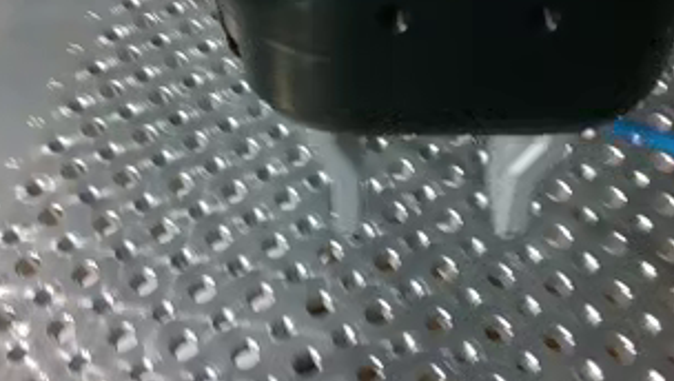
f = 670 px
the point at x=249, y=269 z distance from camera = 23.7 centimeters
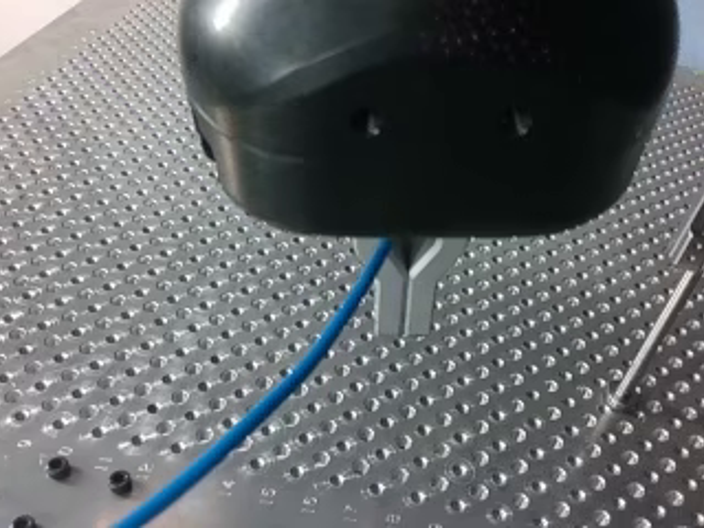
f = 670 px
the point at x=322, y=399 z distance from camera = 36.0 centimeters
